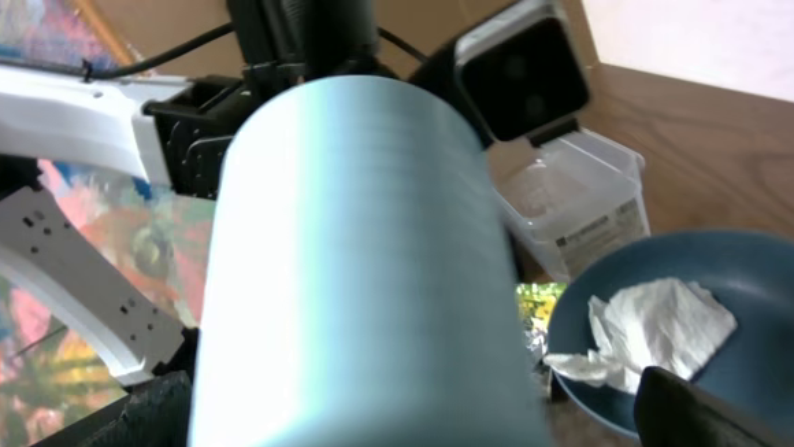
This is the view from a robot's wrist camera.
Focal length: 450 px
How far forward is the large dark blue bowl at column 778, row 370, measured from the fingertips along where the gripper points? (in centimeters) About 17 cm.
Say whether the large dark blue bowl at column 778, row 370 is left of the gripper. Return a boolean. False
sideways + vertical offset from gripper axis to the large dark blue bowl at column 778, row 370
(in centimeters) 25 cm to the right and 14 cm down.
